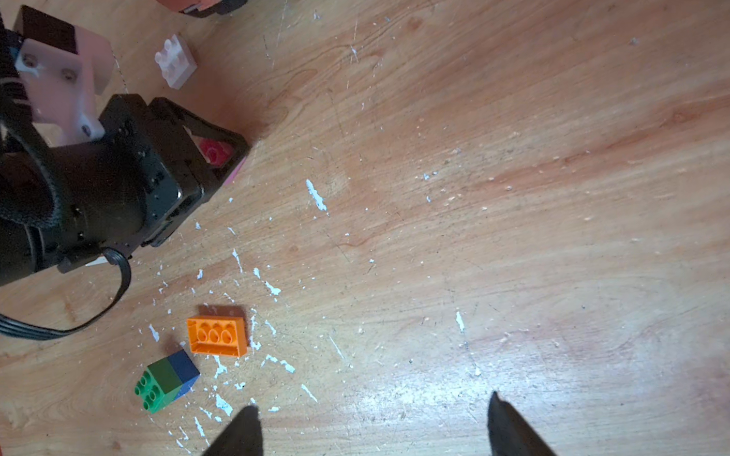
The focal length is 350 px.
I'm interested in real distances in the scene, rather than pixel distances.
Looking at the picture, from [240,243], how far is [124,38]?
0.242m

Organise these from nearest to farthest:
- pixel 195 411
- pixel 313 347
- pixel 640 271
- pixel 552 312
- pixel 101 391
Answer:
pixel 640 271, pixel 552 312, pixel 313 347, pixel 195 411, pixel 101 391

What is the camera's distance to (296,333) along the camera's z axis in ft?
0.995

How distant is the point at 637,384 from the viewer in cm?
19.7

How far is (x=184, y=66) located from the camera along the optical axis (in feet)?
1.047

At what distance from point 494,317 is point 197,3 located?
310mm

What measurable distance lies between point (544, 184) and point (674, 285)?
0.084m

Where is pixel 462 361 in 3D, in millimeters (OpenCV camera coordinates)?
(68, 87, 241)

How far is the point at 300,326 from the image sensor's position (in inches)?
11.82

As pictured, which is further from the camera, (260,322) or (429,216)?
(260,322)

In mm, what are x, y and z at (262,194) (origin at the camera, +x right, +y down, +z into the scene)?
(-89, -27, 304)

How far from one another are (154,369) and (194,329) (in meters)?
0.048

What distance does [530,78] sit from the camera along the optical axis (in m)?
0.205

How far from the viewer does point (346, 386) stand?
28.6 centimetres

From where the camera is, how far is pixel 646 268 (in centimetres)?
18.9

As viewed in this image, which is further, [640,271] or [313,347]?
[313,347]

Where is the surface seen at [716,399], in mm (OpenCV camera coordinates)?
(190, 86, 182)

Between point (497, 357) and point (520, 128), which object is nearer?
point (520, 128)

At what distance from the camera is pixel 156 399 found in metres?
0.330

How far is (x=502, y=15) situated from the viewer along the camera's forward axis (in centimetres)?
20.8

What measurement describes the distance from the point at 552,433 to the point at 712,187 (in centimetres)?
16.1

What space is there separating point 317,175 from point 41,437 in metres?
0.611

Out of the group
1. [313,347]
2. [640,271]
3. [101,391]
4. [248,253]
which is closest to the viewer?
[640,271]
